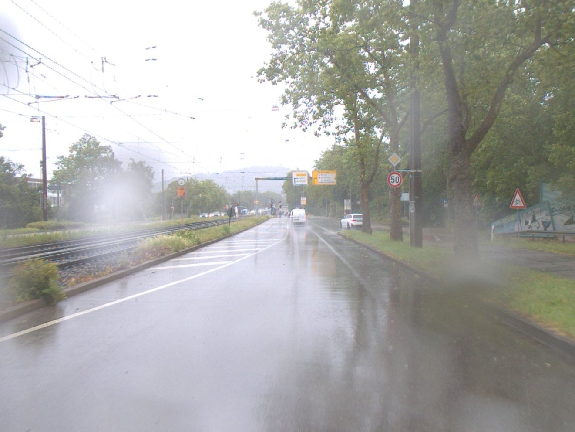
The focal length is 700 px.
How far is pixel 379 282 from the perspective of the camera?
28.0m

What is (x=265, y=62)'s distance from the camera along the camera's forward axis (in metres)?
31.0

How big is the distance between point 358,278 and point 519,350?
66.5 ft

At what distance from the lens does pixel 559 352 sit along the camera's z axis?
8.11m

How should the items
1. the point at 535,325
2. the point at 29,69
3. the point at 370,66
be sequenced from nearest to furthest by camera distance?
1. the point at 535,325
2. the point at 29,69
3. the point at 370,66

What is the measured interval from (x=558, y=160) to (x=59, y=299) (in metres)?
38.7

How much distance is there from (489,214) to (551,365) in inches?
2009

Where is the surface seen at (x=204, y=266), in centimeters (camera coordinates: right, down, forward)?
(-227, 130, 1940)

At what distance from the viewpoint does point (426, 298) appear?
27.7m

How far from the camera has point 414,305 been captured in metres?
27.7

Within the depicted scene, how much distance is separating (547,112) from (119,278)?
131 feet

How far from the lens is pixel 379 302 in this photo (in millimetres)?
27946

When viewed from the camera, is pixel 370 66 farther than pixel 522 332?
Yes

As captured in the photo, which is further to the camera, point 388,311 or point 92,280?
point 388,311

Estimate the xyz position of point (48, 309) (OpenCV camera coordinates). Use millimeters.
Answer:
(-3698, 1378, 11066)

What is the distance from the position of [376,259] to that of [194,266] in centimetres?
1053

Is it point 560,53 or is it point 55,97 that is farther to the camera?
point 55,97

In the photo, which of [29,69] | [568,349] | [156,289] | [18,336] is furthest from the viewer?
[29,69]

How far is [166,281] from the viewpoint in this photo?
1551 centimetres

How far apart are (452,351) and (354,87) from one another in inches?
620

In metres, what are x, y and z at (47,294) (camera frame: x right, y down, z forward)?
(-3.78, 1.18, 11.31)

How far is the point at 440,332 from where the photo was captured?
27.4 metres

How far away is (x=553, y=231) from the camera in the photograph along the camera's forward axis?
148 feet
